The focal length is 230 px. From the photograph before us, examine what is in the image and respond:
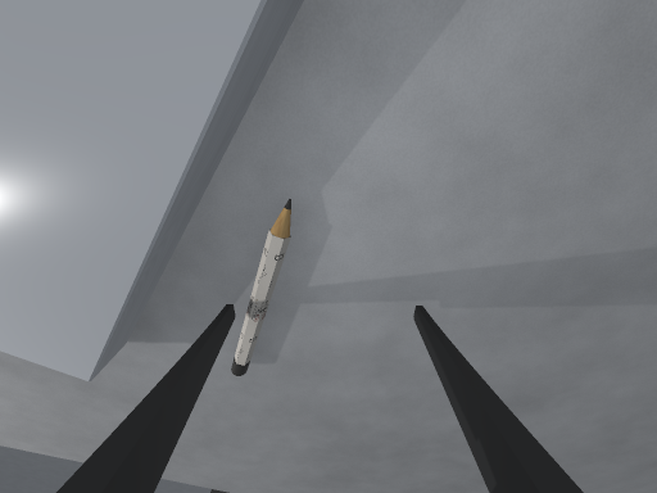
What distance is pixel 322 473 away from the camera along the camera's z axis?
0.796 feet

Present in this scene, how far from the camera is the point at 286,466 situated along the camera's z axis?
23.6 cm

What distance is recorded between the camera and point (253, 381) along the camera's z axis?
0.166 meters

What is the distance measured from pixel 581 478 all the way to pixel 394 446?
21.6 centimetres

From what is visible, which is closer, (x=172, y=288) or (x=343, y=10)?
(x=343, y=10)

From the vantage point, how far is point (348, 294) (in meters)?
0.126

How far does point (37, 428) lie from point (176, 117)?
324 millimetres

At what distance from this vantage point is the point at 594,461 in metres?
0.221

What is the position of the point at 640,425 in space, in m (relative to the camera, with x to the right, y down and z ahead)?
(0.257, 0.147, 0.188)

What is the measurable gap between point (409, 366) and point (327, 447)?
134 mm

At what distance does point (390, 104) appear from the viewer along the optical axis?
0.274 ft

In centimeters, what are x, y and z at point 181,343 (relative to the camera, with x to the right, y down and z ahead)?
(-9.4, 6.2, 14.7)

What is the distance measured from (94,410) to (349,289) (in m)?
0.240

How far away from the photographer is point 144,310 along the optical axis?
134 mm

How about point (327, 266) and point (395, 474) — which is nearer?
point (327, 266)

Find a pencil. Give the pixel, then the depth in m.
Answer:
(263,289), 0.113 m

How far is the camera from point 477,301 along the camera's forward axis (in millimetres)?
127

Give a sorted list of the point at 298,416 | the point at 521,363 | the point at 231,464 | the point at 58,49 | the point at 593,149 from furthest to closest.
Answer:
the point at 231,464, the point at 298,416, the point at 521,363, the point at 593,149, the point at 58,49
